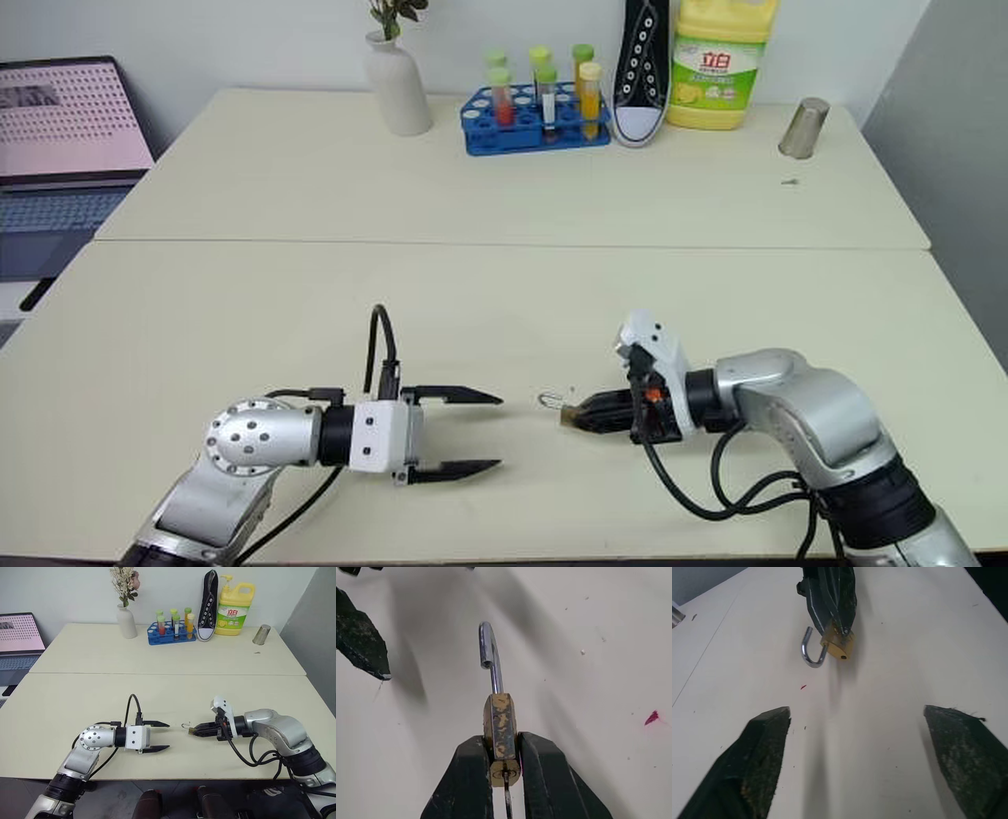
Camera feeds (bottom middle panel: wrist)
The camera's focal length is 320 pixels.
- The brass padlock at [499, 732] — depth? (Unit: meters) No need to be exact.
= 0.09
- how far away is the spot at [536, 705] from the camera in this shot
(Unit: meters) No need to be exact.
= 0.16
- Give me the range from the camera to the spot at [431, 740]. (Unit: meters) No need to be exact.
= 0.17
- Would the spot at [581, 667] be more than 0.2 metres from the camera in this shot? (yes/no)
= no
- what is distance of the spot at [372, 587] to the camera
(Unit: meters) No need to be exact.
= 0.25
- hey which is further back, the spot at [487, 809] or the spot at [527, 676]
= spot at [527, 676]
